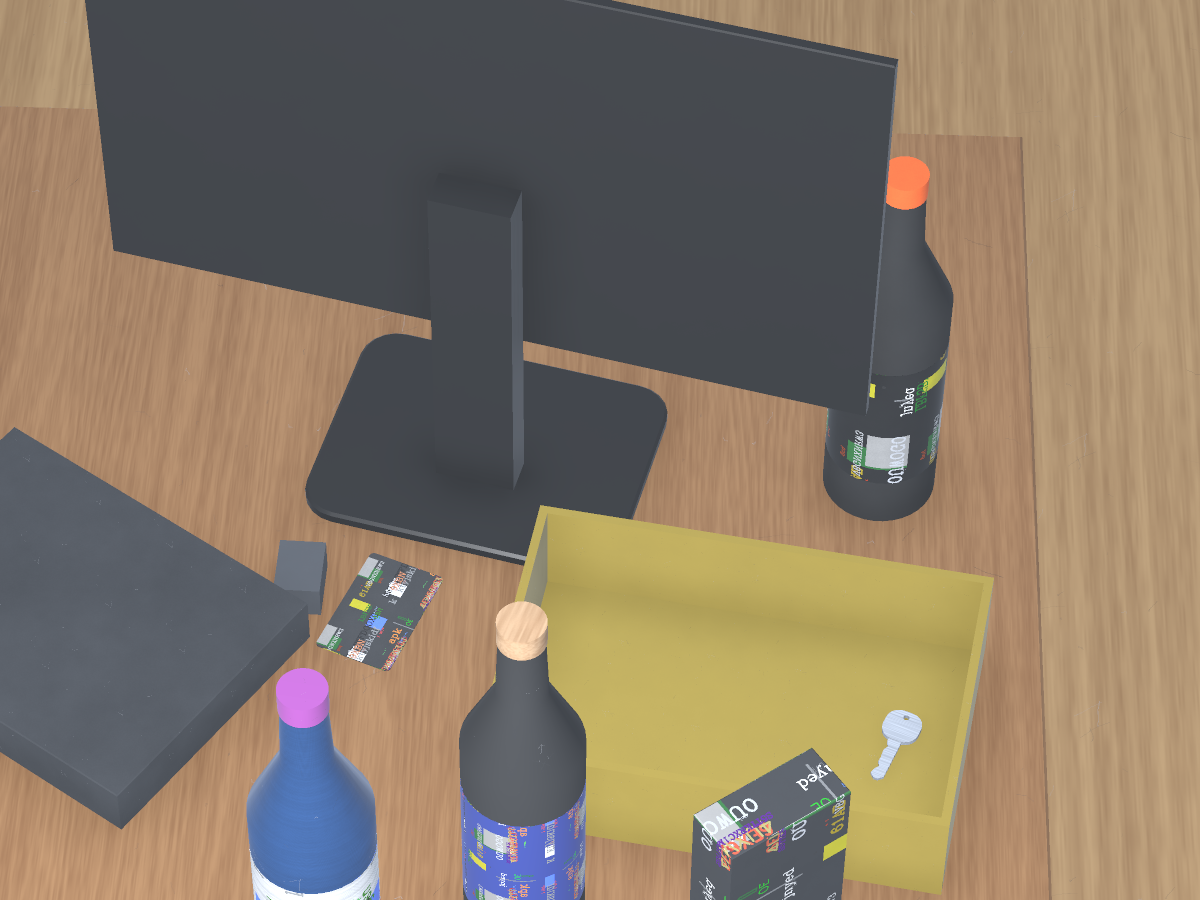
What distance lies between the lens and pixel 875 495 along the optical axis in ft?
9.632

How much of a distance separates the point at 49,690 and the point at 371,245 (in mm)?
356

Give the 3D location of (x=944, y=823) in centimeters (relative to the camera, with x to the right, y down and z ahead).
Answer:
(21.3, 23.1, 270.6)

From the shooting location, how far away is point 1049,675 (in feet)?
12.688

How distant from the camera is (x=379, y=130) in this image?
108.81 inches

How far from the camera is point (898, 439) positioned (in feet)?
9.486

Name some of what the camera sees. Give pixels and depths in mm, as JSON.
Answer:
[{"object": "monitor", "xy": [509, 224], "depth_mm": 2756}, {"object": "card", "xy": [379, 612], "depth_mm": 2902}]

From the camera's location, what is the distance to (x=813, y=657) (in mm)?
2878

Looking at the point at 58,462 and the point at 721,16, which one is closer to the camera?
the point at 58,462

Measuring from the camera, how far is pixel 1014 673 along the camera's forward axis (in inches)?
113.19

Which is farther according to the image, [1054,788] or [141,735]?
[1054,788]

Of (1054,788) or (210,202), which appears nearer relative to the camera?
(210,202)

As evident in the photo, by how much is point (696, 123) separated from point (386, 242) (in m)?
0.266

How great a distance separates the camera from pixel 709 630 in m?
2.892

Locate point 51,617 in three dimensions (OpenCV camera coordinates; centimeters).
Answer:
(-35.8, 10.9, 285.0)

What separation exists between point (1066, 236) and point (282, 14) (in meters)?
1.632

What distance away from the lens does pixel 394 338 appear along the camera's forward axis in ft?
9.990

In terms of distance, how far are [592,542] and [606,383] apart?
0.180m
